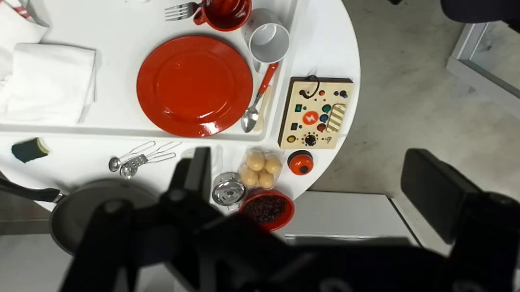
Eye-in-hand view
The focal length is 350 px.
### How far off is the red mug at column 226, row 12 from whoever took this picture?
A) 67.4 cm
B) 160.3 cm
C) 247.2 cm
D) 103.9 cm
A)

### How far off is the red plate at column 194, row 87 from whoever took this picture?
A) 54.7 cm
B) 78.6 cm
B)

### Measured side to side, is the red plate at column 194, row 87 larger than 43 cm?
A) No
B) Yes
A)

